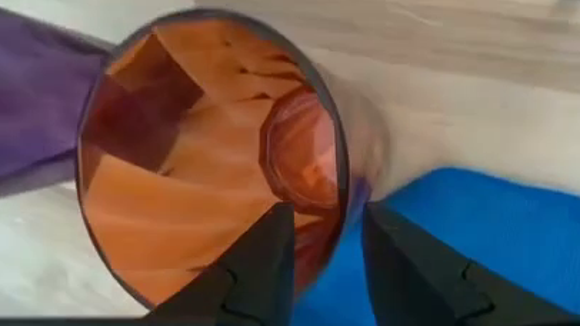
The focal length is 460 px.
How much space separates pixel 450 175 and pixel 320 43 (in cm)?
8.8

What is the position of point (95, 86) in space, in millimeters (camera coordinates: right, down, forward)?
(-61, -24, 143)

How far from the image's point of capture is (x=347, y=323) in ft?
0.716

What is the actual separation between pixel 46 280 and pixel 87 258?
4.4 cm

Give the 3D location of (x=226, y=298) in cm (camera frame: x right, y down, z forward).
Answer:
(-0.9, 1.8, 6.4)

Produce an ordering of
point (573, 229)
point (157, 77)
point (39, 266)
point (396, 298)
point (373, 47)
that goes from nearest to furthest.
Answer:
point (396, 298) < point (157, 77) < point (573, 229) < point (373, 47) < point (39, 266)

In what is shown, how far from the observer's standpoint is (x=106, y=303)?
0.298 metres

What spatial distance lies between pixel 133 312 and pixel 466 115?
0.226 m

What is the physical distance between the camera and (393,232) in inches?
3.40

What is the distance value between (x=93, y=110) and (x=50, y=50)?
58 mm

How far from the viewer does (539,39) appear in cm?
18.8

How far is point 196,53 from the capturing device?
6.18 inches

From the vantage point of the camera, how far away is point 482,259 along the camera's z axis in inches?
7.96

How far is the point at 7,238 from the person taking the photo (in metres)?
0.332

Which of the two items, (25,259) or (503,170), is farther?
(25,259)

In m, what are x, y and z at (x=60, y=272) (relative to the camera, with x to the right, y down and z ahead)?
(-0.154, 0.073, 0.313)

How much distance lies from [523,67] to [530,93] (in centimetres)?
1.1

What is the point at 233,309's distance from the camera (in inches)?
2.39

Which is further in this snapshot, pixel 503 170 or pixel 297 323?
pixel 297 323

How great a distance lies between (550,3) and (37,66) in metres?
0.206

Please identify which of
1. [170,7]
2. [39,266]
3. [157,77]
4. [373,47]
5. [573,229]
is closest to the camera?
[157,77]

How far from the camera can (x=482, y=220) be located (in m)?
0.201

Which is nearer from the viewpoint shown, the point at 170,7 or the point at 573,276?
the point at 573,276
